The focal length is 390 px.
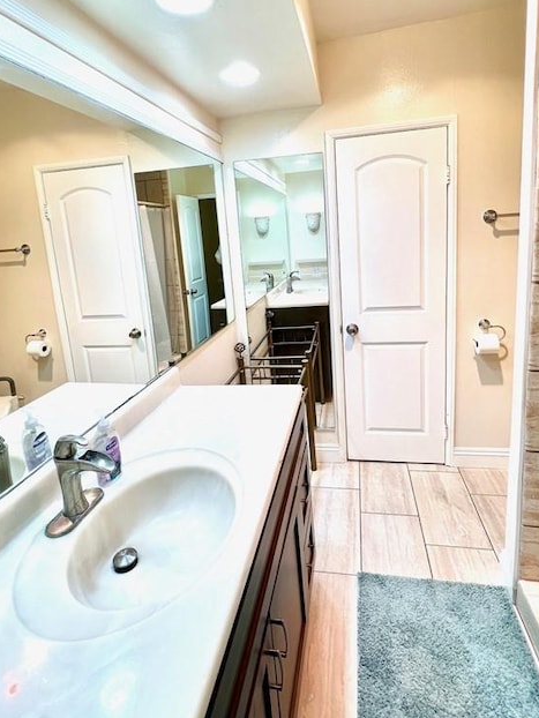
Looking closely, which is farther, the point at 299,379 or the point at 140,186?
the point at 299,379

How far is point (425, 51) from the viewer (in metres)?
1.87

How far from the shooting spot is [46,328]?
110cm

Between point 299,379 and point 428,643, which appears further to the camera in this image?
point 299,379

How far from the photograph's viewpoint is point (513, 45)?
1773mm

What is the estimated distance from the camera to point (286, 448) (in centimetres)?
128

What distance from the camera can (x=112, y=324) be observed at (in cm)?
135

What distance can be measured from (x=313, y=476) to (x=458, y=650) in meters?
1.18

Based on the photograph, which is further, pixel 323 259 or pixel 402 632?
pixel 323 259

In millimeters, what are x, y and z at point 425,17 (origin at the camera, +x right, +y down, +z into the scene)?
(815, -1785, 1788)

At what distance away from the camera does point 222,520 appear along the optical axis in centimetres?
105

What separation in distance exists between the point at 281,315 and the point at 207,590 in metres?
2.28

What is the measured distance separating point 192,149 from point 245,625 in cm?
194

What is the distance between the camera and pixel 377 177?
212 centimetres

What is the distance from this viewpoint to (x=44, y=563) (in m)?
0.84

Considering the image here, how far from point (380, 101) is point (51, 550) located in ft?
7.94

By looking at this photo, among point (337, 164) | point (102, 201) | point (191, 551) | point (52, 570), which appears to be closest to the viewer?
point (52, 570)

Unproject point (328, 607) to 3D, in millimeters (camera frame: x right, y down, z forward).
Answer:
(244, 999, 1752)

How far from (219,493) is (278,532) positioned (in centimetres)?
18

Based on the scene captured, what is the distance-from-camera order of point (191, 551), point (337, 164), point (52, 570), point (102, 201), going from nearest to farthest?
point (52, 570) → point (191, 551) → point (102, 201) → point (337, 164)

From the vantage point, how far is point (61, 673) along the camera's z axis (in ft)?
2.09

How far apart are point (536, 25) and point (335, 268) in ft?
4.60

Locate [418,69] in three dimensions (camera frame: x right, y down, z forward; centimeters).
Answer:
(81, -158, 191)
